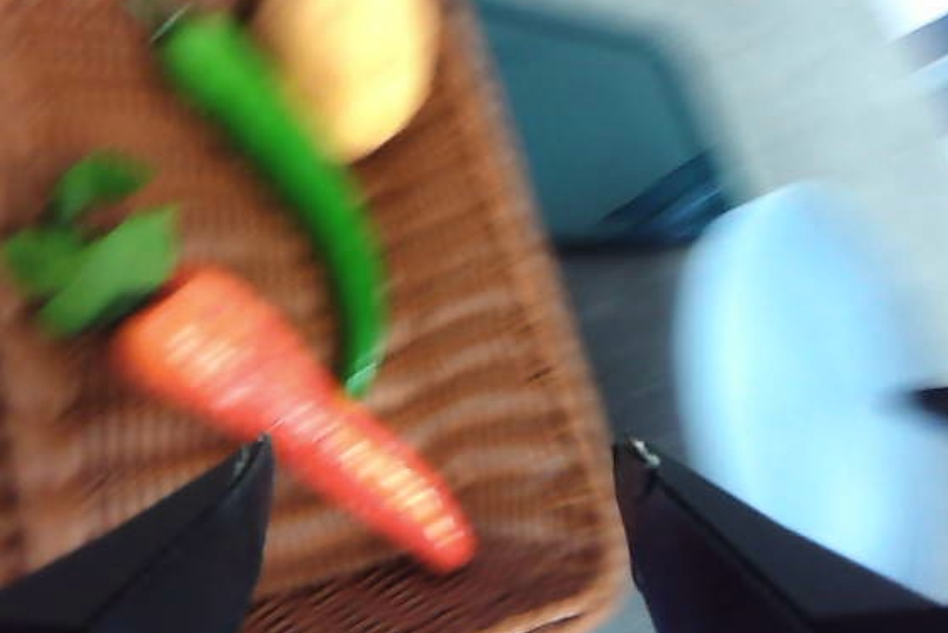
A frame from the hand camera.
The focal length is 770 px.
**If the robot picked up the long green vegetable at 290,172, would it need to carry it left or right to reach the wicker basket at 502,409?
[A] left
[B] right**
B

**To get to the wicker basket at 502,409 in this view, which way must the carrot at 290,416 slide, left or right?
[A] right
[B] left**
A

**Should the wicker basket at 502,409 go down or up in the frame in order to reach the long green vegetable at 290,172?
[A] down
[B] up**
B

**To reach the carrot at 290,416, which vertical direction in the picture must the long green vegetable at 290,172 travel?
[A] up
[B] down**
B

